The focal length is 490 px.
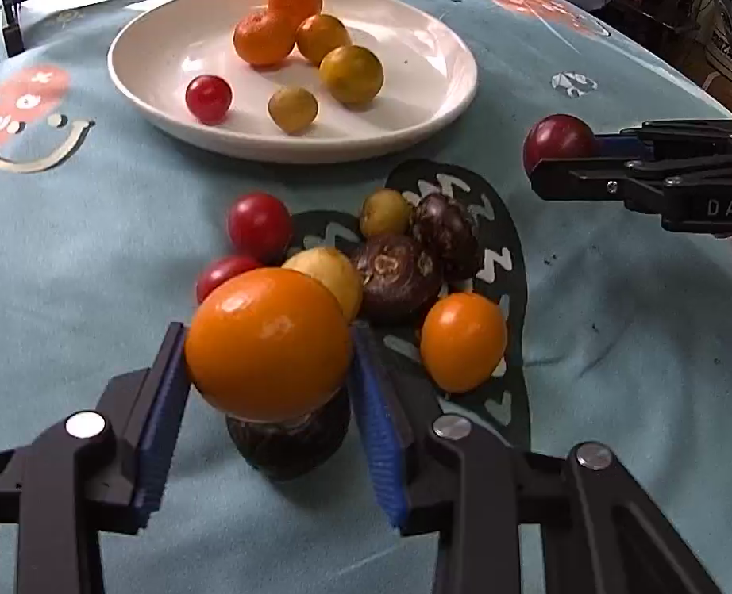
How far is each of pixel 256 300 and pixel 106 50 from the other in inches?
13.12

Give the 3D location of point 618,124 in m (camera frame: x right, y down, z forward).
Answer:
(0.214, -0.127, 0.345)

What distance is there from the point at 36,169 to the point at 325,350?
9.13 inches

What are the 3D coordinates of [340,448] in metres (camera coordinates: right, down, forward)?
(-0.008, 0.058, 0.180)

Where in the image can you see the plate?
(450,89)

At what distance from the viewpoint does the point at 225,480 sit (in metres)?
0.164

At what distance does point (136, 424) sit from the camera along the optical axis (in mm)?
75

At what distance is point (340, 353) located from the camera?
0.109 m

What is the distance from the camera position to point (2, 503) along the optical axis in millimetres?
58

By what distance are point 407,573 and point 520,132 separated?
0.927 feet

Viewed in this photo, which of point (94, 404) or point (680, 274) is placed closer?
point (94, 404)

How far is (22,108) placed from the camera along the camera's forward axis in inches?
9.99

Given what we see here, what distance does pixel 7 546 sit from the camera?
0.123 m

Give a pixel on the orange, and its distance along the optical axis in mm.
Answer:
(267, 341), 100 mm

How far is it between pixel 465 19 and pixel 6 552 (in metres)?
0.515

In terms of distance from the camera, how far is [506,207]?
0.275 m

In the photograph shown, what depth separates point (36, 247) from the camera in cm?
19.8

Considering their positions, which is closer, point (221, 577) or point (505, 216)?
point (221, 577)
